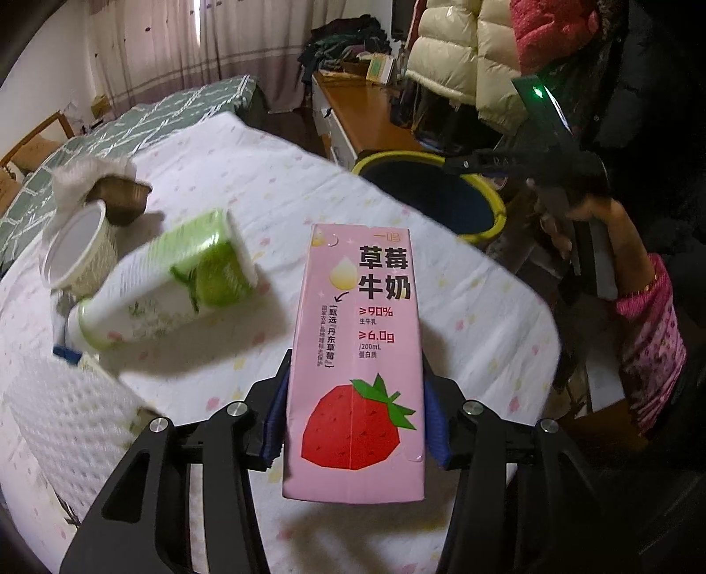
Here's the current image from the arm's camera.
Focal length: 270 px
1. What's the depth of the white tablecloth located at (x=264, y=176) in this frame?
About 274 mm.
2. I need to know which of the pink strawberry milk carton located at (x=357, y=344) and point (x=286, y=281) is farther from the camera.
Point (x=286, y=281).
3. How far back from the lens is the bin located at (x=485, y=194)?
About 391 mm.
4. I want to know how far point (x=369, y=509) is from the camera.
About 109 mm.
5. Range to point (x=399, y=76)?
About 1314 mm.
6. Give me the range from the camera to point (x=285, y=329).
About 169 mm.
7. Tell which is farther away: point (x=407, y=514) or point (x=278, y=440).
Point (x=407, y=514).
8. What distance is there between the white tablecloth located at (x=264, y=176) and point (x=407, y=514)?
About 324 mm.
